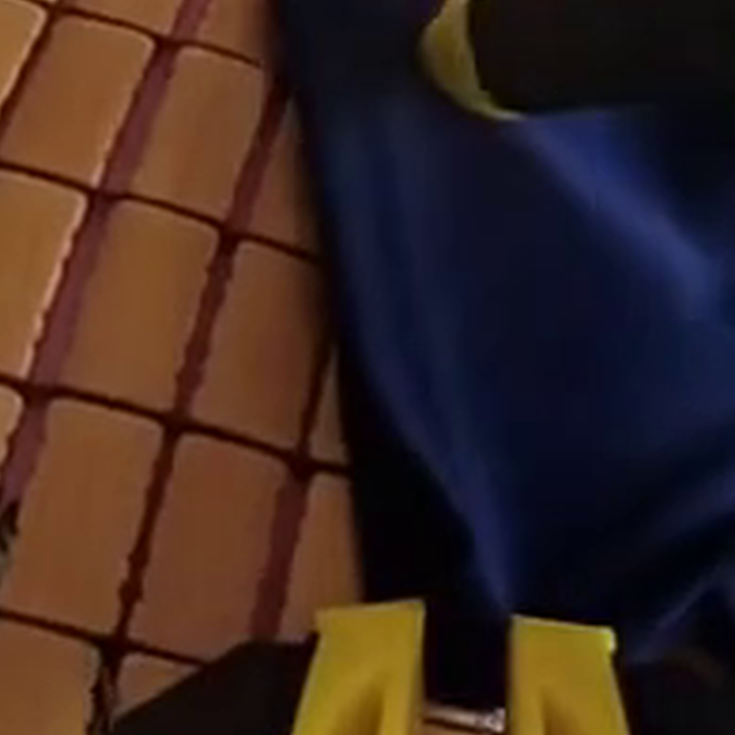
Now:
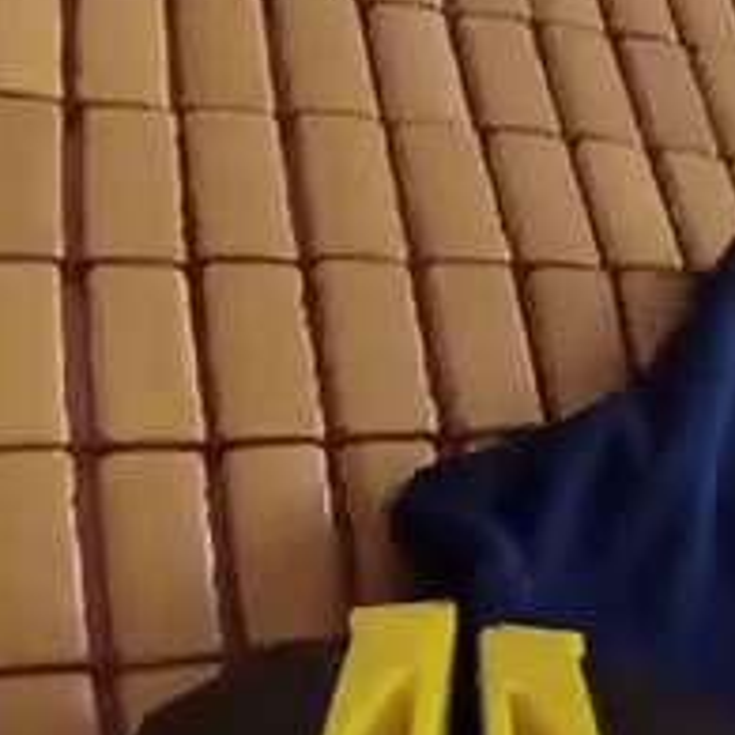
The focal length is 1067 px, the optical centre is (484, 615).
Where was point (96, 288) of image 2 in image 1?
out of view
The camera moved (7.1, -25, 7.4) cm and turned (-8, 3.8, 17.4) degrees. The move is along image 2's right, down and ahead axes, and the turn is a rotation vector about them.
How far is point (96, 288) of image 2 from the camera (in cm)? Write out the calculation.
Match in image 1: out of view, so can't triangulate
Depth: about 20.1 cm
